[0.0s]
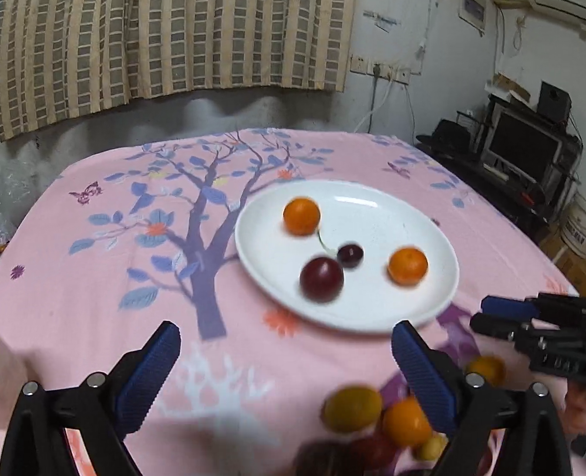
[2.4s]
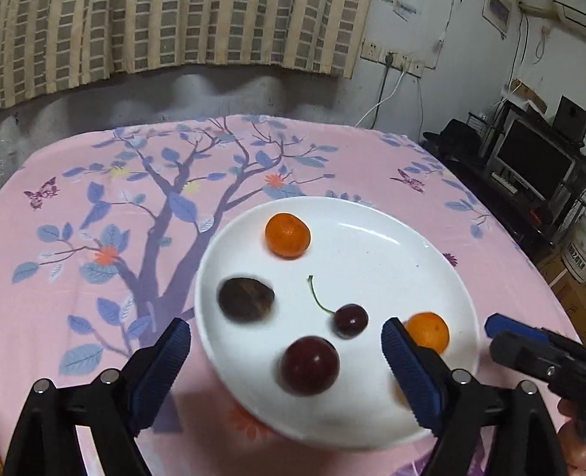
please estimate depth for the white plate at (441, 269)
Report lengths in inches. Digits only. 10
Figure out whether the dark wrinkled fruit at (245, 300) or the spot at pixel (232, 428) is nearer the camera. spot at pixel (232, 428)
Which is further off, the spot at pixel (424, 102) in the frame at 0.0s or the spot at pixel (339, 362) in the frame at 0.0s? spot at pixel (424, 102) in the frame at 0.0s
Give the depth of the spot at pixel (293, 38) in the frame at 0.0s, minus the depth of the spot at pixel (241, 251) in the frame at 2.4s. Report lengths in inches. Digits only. 19
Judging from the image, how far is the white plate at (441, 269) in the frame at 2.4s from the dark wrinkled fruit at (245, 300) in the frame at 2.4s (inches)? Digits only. 8
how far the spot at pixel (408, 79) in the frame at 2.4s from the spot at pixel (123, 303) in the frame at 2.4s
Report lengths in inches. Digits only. 50
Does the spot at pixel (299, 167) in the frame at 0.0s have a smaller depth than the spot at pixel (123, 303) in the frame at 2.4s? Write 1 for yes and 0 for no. 0
